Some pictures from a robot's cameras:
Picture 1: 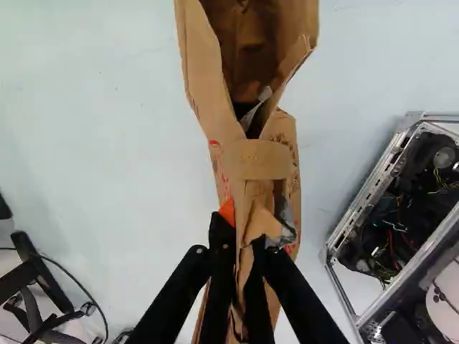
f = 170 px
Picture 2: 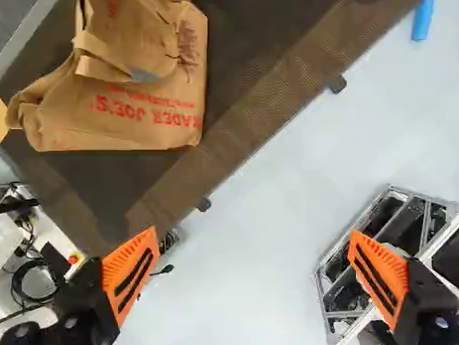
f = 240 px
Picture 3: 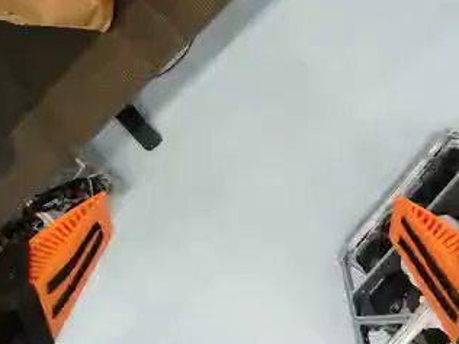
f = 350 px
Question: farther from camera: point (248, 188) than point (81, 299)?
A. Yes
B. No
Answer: B.

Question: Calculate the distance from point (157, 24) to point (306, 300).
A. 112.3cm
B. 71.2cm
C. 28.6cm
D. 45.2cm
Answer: A.

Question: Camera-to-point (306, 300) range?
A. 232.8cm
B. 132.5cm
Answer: B.

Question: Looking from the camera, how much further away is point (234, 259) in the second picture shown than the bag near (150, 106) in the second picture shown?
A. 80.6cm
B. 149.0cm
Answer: A.

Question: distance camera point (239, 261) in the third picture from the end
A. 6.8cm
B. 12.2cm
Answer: B.

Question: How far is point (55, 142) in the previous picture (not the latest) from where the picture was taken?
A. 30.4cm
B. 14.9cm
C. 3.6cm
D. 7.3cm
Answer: A.

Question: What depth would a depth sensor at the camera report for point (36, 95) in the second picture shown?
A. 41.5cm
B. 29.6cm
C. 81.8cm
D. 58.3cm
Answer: B.

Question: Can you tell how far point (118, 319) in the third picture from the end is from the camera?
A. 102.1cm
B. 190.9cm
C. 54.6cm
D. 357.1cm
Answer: A.

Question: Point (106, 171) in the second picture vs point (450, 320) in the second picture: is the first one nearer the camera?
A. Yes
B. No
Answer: B.

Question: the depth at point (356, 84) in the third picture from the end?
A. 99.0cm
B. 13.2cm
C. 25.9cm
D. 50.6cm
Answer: D.

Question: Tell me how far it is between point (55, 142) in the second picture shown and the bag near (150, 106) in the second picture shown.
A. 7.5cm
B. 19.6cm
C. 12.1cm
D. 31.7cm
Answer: B.

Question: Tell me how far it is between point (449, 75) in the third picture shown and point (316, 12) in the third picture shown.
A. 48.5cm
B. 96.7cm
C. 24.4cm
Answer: A.

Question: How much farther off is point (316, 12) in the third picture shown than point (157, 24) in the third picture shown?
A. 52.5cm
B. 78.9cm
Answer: A.

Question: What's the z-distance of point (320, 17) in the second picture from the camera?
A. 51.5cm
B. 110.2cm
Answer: A.

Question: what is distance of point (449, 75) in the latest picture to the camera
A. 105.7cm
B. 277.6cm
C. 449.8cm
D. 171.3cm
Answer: A.

